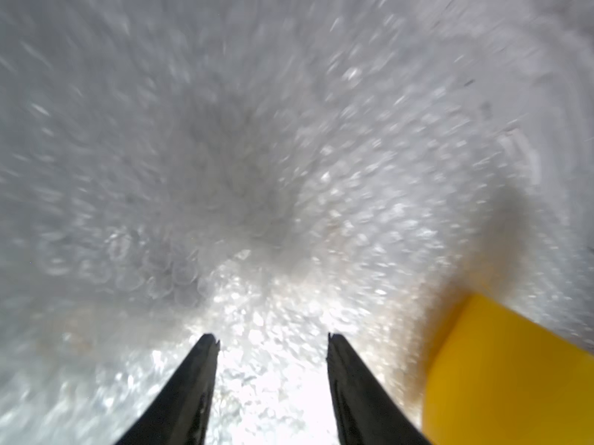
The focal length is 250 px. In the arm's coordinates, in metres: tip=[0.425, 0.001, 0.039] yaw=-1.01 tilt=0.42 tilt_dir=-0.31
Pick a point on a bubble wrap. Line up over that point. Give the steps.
Bubble wrap: at (258, 172)
Spot straight below the gripper: (258, 316)
Gap right in the picture: about 0.000 m
Gap up in the picture: about 0.064 m
Picture right, in the arm's axes = (cos(yaw), sin(yaw)) = (cos(-1.01), sin(-1.01)) = (0.532, -0.847)
Picture up, in the arm's axes = (-sin(yaw), cos(yaw)) = (0.847, 0.532)
Move = gap right * picture right + gap up * picture up = 0.000 * (0.532, -0.847) + 0.064 * (0.847, 0.532) = (0.054, 0.034) m
Target = tip + move = (0.425, 0.001) + (0.054, 0.034) = (0.479, 0.035) m
Length of the move = sqrt(0.054^2 + 0.034^2) = 0.064 m
Lined up before the move (within 0.02 m)? 0.064 >= 0.02, so no
